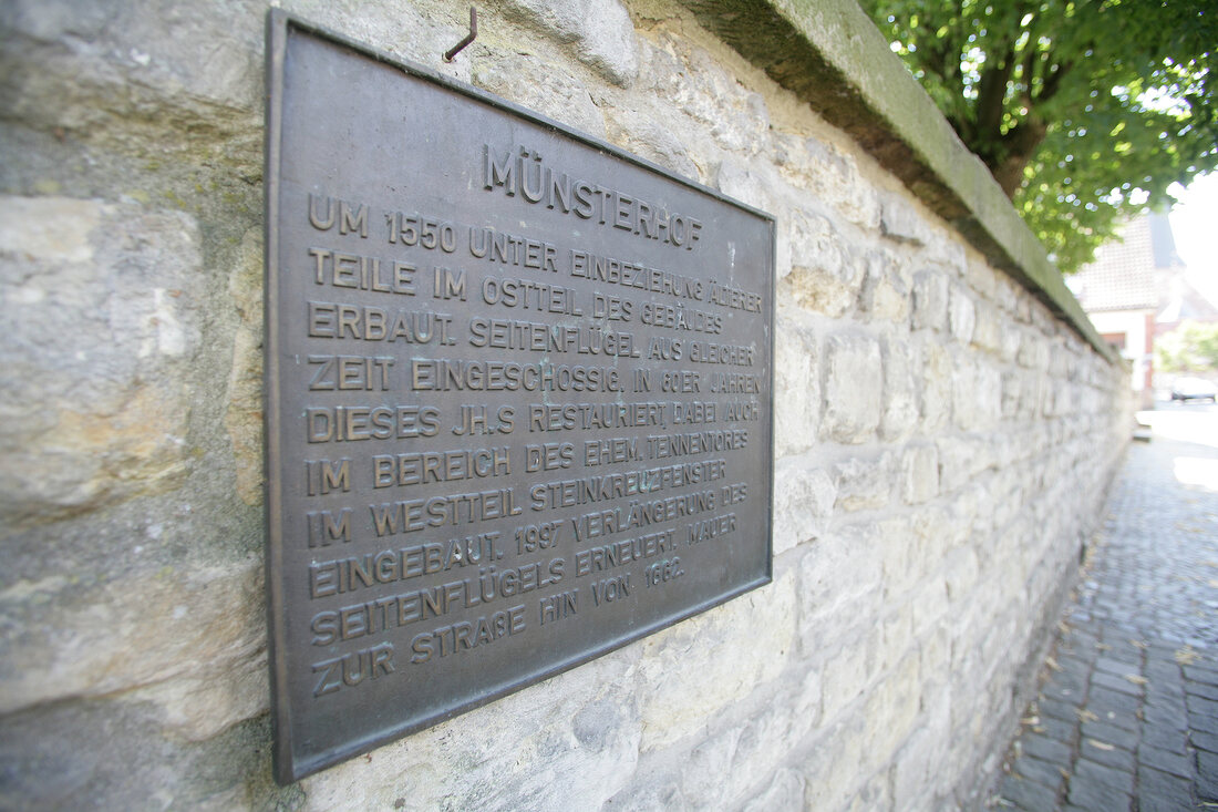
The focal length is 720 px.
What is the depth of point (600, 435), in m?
0.625
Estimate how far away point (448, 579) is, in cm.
52.5
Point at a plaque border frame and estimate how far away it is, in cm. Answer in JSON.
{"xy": [276, 550], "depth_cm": 44.2}
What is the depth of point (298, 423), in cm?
45.3
